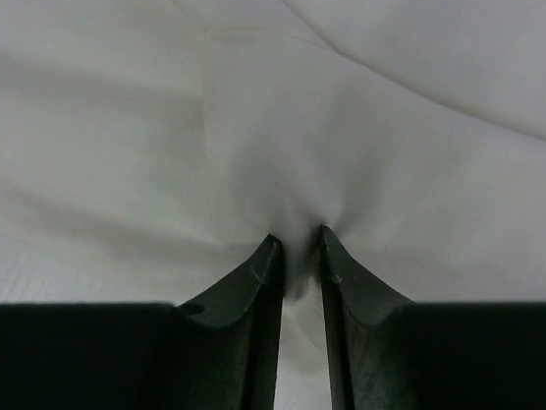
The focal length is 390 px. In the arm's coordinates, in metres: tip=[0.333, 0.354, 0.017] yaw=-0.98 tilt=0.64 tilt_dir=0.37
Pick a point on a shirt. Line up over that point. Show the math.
Shirt: pixel (385, 64)
Where the gripper would land: (299, 236)
Error right in the image: about 0.033 m
Error up in the image: about 0.063 m
Image right, in the arm's axes = (cos(yaw), sin(yaw)) = (cos(-0.98), sin(-0.98)) = (0.557, -0.830)
Image up, in the arm's axes = (-sin(yaw), cos(yaw)) = (0.830, 0.557)
Move = error right * image right + error up * image up = 0.033 * (0.557, -0.830) + 0.063 * (0.830, 0.557) = (0.071, 0.008) m
Target = tip + move = (0.333, 0.354) + (0.071, 0.008) = (0.404, 0.362) m
Distance to move = sqrt(0.071^2 + 0.008^2) = 0.071 m
Lined up to begin with (within 0.02 m)? 0.071 >= 0.02, so no
